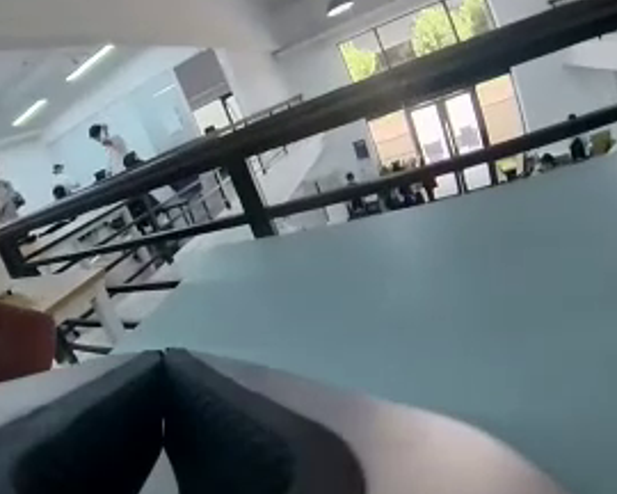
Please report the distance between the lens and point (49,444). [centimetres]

5.7 centimetres

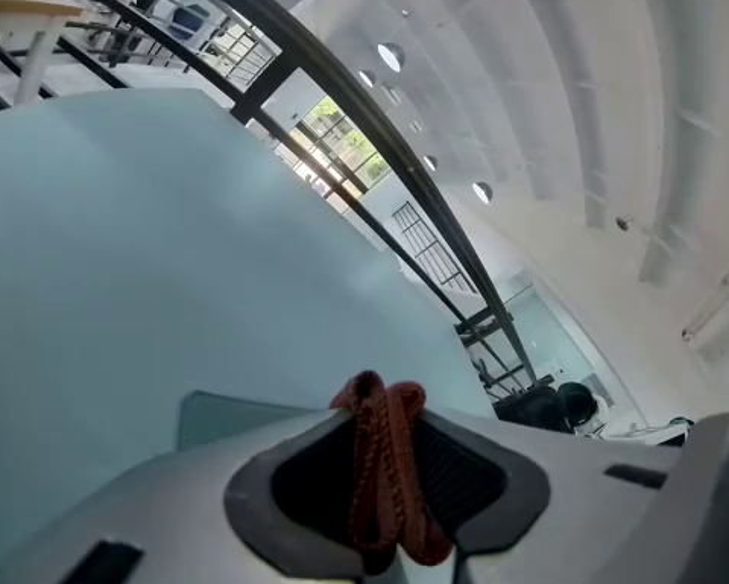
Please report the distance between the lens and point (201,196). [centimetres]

20.9 centimetres

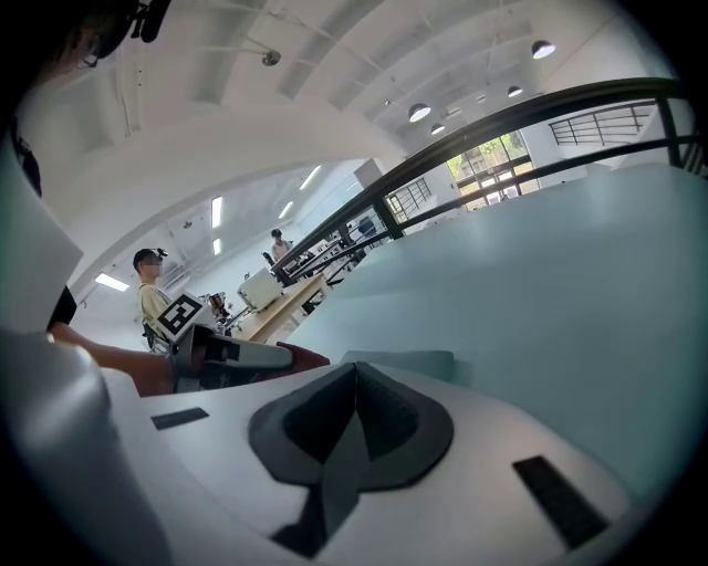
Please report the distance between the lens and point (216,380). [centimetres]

14.2 centimetres

